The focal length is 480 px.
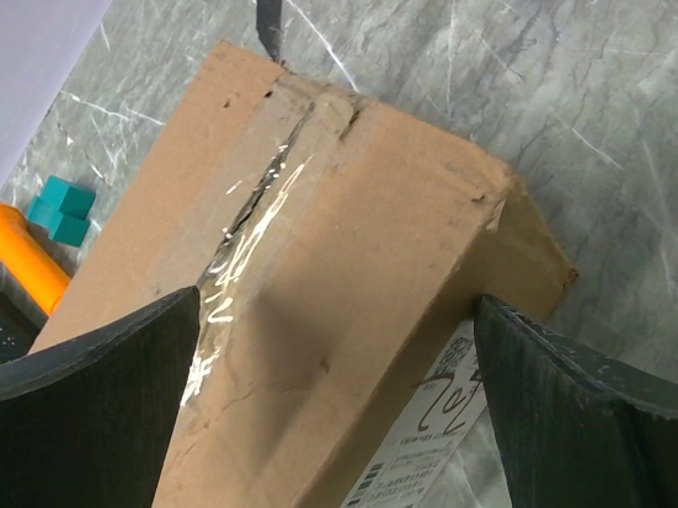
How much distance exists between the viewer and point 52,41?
0.577 meters

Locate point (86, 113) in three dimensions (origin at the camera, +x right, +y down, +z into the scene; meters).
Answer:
(-0.269, -0.150, 0.517)

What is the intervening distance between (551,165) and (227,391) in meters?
0.176

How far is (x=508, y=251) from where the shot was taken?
13.8cm

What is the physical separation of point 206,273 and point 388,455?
0.089m

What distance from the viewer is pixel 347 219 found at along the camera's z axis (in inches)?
5.79

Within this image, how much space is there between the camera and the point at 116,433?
3.97 inches

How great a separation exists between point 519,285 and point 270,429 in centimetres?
9.2

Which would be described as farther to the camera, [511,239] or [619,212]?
[619,212]

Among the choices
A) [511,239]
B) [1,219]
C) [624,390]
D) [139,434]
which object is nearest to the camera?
[624,390]

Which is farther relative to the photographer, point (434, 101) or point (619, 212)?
point (434, 101)

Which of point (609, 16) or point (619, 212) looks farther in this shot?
point (609, 16)

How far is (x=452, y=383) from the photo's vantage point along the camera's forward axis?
0.164 meters

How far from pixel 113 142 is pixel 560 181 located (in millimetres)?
411

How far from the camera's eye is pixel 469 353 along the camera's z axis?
161 millimetres

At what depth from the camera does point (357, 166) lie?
14.9cm

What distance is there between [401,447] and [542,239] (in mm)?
83

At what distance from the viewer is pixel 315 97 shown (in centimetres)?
16.7

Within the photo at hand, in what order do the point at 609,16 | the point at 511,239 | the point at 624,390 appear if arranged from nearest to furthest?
1. the point at 624,390
2. the point at 511,239
3. the point at 609,16

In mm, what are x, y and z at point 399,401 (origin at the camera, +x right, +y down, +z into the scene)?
(18, 43, 141)

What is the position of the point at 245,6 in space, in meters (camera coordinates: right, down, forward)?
(-0.079, -0.210, 0.405)

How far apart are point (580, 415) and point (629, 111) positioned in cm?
18.5

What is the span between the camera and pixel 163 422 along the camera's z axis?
12.4cm
